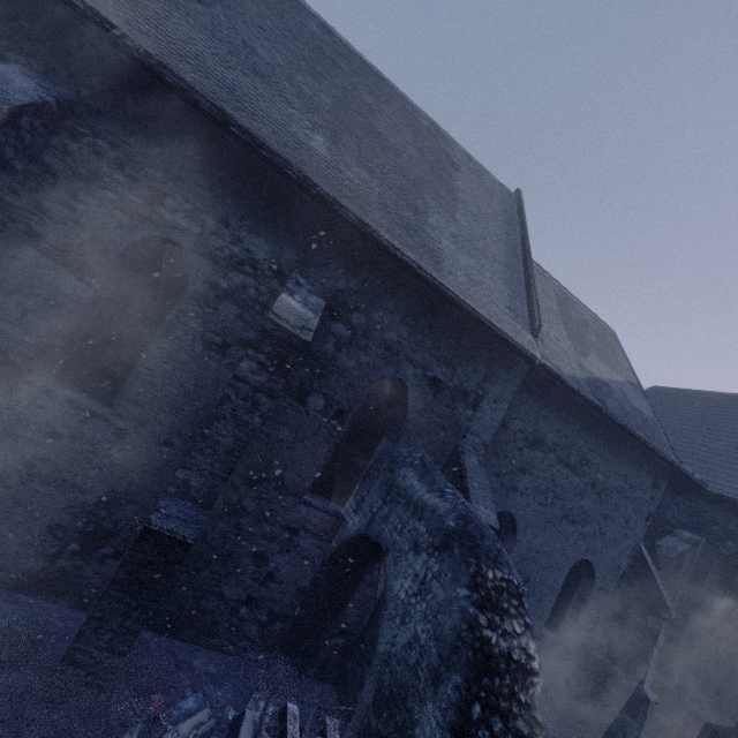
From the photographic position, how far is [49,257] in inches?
199

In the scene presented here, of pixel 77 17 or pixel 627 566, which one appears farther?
pixel 627 566

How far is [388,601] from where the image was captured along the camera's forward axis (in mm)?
4168

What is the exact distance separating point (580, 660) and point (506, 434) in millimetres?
6313

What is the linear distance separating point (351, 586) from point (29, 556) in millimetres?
4802

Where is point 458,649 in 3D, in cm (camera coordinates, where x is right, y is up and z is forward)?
(73, -230, 302)

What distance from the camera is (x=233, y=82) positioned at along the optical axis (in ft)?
20.1

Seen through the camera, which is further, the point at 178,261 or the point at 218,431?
the point at 178,261

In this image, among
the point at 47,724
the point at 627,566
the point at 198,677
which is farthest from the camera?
the point at 627,566

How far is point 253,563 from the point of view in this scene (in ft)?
20.1

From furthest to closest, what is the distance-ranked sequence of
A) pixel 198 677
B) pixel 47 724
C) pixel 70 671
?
pixel 198 677 > pixel 70 671 > pixel 47 724

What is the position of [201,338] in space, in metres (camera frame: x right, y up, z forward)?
(-2.59, 0.47, 5.71)

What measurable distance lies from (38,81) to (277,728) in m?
8.96

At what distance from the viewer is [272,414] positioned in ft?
20.0

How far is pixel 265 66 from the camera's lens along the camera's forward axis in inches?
277

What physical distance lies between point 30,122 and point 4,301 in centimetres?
229

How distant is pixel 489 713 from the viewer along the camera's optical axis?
2842 mm

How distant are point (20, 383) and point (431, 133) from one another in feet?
36.6

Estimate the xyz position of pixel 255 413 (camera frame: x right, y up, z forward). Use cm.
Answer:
(-153, -60, 498)

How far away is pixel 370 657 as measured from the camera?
6270 mm

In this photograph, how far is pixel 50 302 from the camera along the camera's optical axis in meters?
5.07

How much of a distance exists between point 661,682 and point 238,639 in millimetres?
10853

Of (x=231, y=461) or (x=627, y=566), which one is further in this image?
(x=627, y=566)
